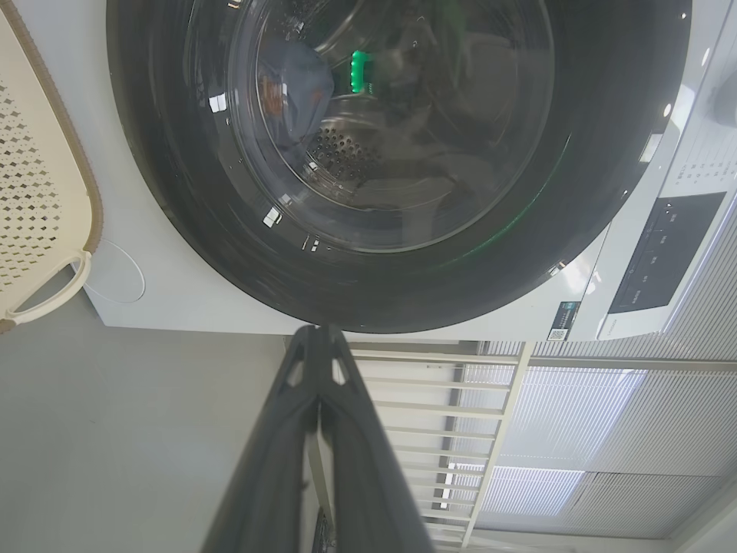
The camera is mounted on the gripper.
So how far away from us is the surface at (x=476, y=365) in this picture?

The surface at (x=476, y=365) appears at a camera distance of 1659 mm.

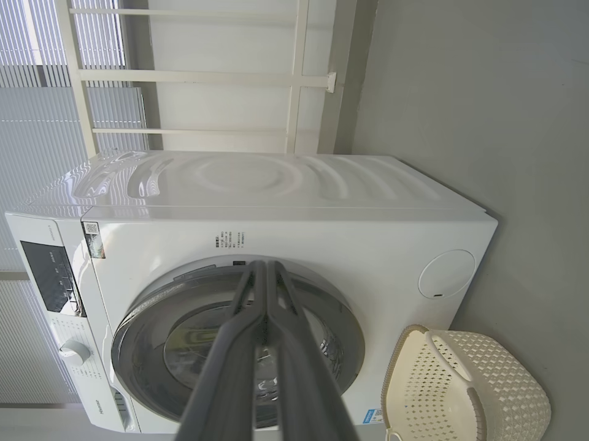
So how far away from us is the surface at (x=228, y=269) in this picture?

The surface at (x=228, y=269) appears at a camera distance of 443 mm.

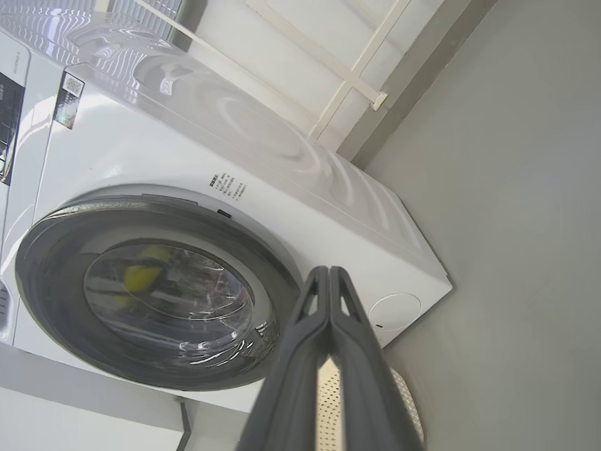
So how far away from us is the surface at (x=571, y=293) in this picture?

The surface at (x=571, y=293) appears at a camera distance of 385 mm.

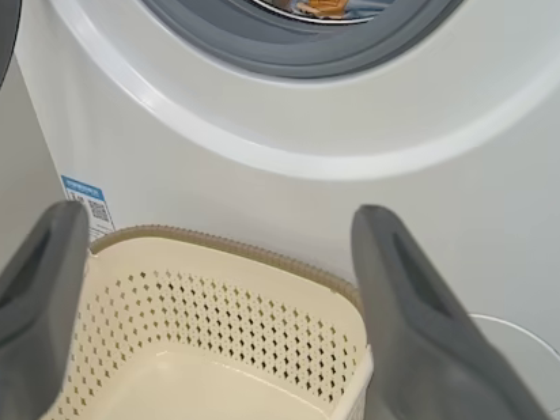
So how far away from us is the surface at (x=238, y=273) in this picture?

The surface at (x=238, y=273) appears at a camera distance of 589 mm.

